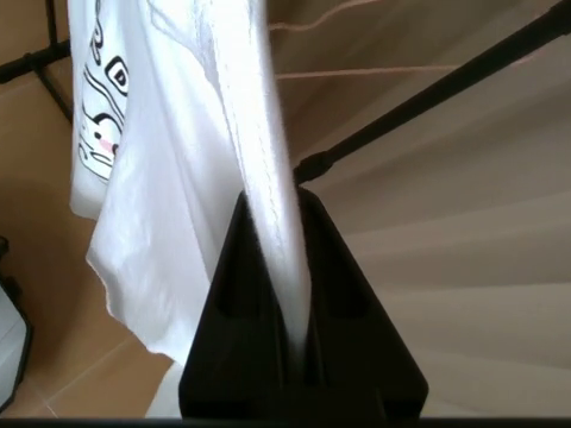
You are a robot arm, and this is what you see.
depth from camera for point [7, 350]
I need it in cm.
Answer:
Approx. 79.8cm.
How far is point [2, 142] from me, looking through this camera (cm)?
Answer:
Approx. 104.8cm.
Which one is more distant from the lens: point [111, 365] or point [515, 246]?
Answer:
Point [111, 365].
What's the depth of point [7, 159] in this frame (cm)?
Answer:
Approx. 104.9cm.
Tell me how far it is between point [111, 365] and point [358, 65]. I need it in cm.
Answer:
Approx. 105.5cm.
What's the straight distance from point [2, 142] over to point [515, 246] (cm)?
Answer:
Approx. 129.5cm.
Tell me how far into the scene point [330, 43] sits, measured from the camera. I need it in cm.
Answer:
Approx. 68.9cm.
